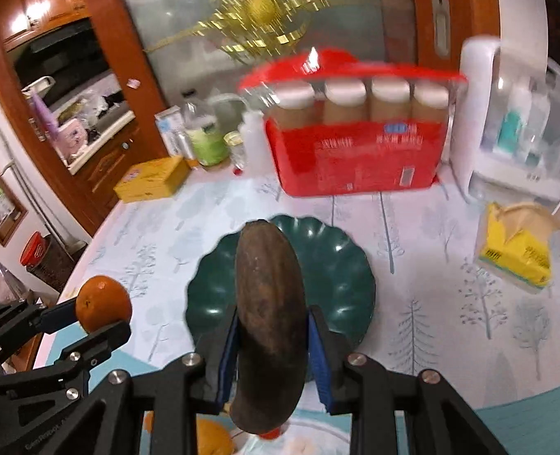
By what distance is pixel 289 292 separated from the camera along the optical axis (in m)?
0.109

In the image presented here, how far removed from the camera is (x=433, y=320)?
0.253 m

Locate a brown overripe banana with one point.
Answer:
(270, 317)

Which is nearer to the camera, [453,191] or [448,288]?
[448,288]

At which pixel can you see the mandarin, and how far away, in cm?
(102, 303), 12.3 cm

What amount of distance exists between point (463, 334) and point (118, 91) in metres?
2.253

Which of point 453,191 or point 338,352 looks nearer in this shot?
point 338,352

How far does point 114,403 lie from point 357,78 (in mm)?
379

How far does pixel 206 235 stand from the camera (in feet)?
1.380

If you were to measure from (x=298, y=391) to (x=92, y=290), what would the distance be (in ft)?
0.452

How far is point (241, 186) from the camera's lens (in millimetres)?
496

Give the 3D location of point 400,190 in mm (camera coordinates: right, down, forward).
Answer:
(213, -68, 406)

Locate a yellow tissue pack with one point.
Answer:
[519, 247]

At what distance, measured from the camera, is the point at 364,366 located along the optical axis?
7.3 cm

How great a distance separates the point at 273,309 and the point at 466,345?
0.280m

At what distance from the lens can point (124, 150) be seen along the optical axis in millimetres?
1327

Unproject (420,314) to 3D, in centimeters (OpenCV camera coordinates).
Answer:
(17.6, 10.5, 26.2)

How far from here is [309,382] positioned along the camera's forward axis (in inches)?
9.38

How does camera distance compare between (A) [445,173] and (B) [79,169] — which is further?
(B) [79,169]

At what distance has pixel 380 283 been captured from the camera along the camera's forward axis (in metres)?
0.304
